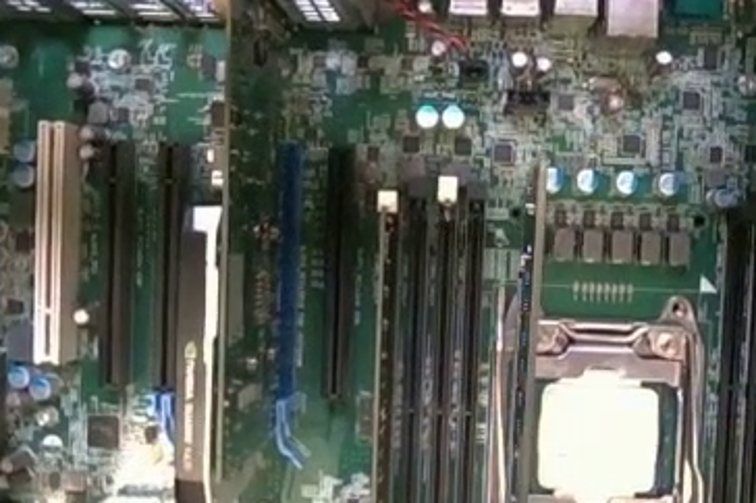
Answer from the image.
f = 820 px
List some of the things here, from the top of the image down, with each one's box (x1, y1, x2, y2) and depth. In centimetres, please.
black RAM slot: [98, 143, 137, 387]; 28.8 cm
black RAM slot: [152, 143, 191, 391]; 29.0 cm
black RAM slot: [324, 148, 357, 401]; 29.3 cm

